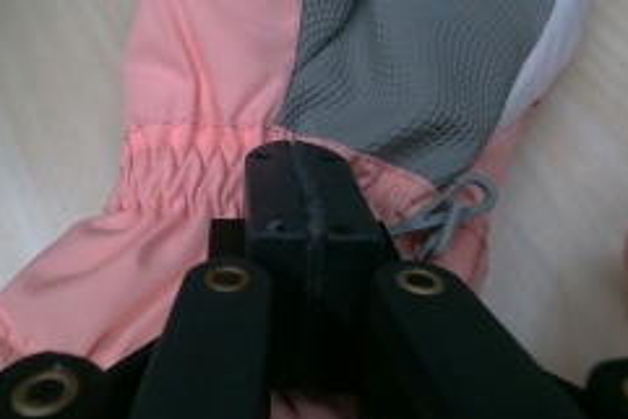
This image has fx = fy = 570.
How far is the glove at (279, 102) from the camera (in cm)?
13.4
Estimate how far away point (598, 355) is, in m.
0.121
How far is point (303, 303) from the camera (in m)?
0.077
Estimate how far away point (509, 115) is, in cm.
12.2
